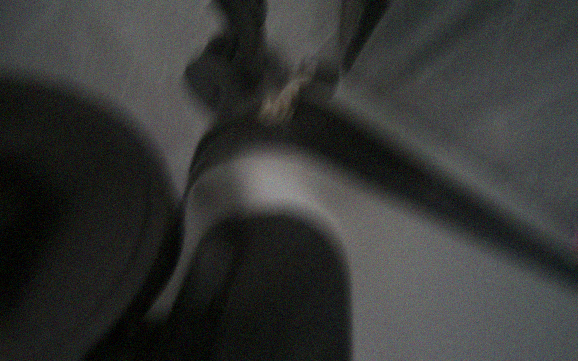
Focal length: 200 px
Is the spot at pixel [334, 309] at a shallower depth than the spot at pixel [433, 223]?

yes

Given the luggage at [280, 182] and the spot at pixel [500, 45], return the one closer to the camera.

luggage at [280, 182]

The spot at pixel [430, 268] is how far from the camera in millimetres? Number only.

78

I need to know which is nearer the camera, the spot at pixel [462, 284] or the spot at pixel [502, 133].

spot at pixel [462, 284]

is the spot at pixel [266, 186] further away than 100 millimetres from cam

no

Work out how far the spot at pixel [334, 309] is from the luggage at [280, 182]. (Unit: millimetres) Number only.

42

